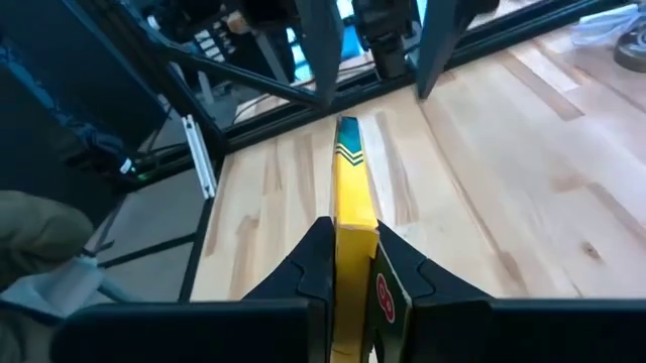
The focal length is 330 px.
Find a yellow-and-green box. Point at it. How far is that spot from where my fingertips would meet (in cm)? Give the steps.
Where the fingertips would meet: at (353, 237), depth: about 10.9 cm
Yellow-and-green box: at (351, 197), depth: about 9.6 cm
Ahead = object depth - fingertip depth = 9.6 - 10.9 = -1.3 cm
Right of the fingertips: about -0.2 cm
Down from the fingertips: about -1.4 cm
Distance = sqrt(ahead^2 + right^2 + down^2) = sqrt((-1.3)^2 + (-0.2)^2 + (-1.4)^2) = 1.9 cm
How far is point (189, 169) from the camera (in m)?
0.683
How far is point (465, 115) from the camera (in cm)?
46.8
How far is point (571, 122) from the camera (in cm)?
38.9
